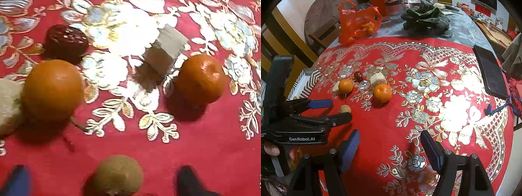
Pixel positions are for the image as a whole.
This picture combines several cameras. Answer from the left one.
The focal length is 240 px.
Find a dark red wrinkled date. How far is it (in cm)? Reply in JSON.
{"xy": [67, 42], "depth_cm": 14.3}
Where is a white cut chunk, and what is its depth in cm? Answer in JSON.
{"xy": [164, 53], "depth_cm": 13.8}
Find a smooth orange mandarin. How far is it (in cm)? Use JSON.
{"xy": [53, 89], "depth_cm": 11.5}
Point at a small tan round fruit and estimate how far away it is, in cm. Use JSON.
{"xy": [114, 180], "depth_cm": 11.4}
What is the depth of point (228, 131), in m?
0.15
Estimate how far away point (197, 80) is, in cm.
13.5
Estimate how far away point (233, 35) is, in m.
0.19
